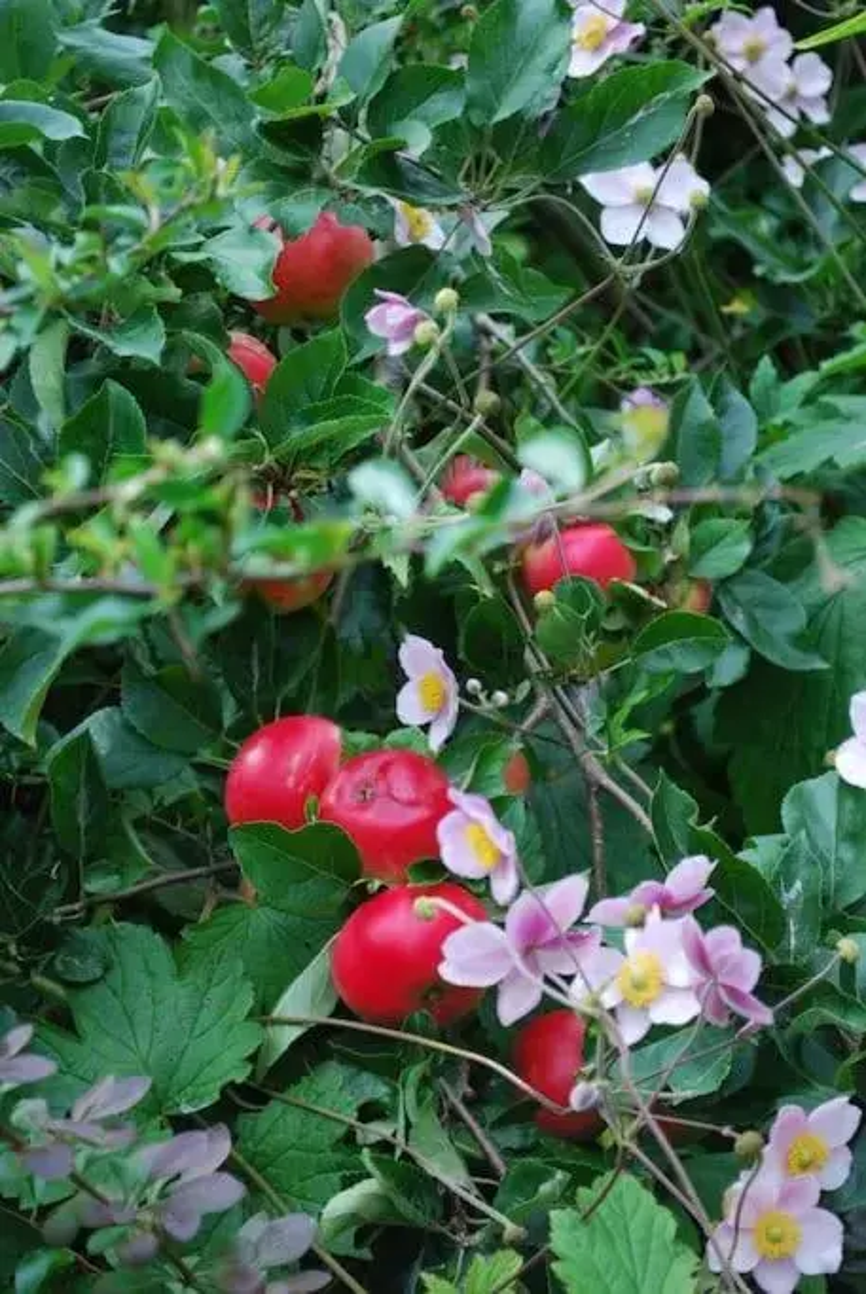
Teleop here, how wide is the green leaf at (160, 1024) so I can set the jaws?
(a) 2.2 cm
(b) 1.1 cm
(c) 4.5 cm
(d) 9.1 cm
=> (d)
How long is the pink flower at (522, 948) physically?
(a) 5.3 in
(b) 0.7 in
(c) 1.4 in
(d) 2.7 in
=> (d)
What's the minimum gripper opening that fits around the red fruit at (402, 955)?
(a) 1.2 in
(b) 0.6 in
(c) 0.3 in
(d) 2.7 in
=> (d)
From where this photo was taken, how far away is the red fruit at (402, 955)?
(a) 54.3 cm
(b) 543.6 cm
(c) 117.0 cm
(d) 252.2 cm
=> (c)
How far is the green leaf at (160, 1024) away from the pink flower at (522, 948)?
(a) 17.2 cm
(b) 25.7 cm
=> (a)
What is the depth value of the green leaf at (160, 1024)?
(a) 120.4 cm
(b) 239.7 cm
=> (a)
